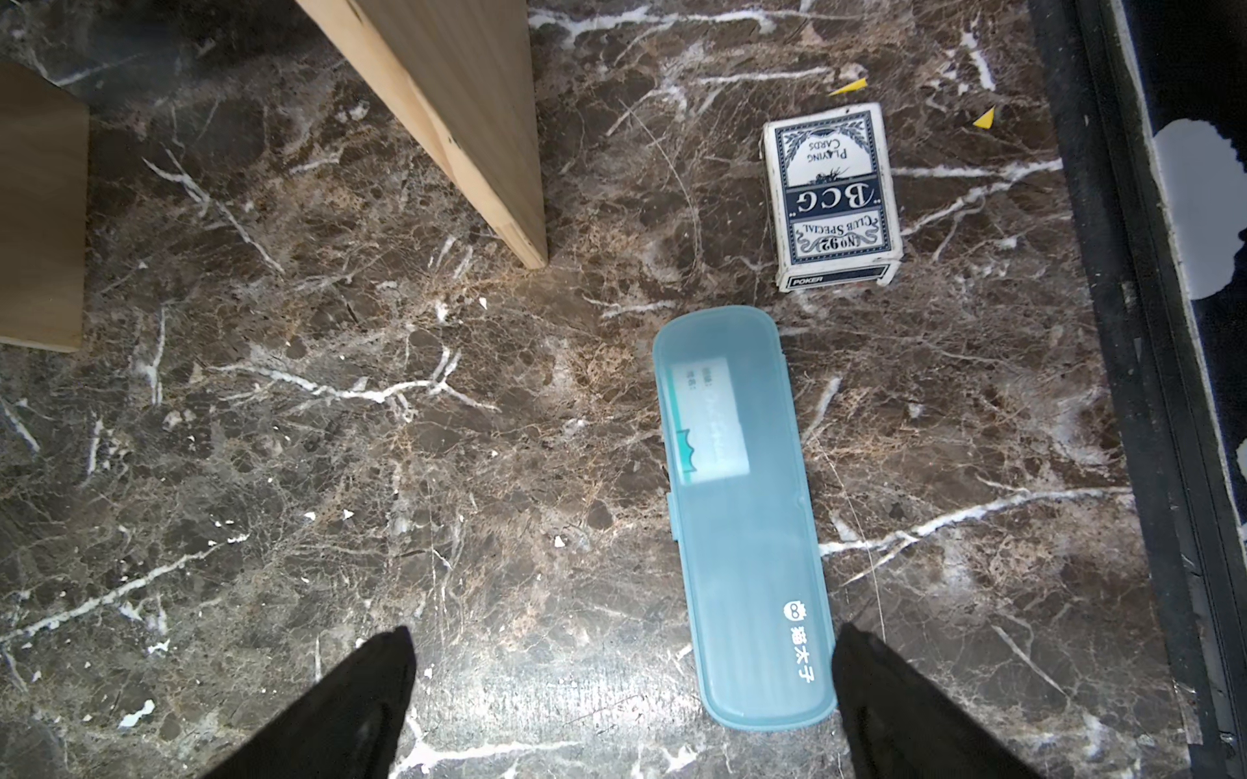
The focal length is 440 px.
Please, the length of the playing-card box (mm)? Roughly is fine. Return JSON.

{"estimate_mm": 95}

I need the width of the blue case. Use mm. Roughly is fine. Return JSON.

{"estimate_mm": 77}

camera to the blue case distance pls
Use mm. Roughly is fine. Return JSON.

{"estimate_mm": 247}

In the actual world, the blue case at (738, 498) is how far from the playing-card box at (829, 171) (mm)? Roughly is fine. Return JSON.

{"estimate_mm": 185}

